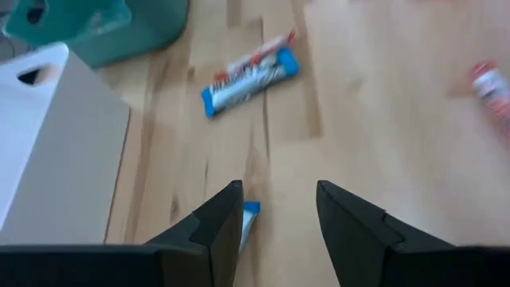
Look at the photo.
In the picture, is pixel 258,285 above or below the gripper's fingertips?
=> In the picture, pixel 258,285 is below the gripper's fingertips.
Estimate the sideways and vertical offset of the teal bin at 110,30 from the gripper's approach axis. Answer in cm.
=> Shift 16.9 centimetres left and 7.8 centimetres up.
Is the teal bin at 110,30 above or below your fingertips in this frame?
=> In the frame, the teal bin at 110,30 is above the fingertips.
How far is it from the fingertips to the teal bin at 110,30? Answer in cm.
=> About 27.7 centimetres straight-line.
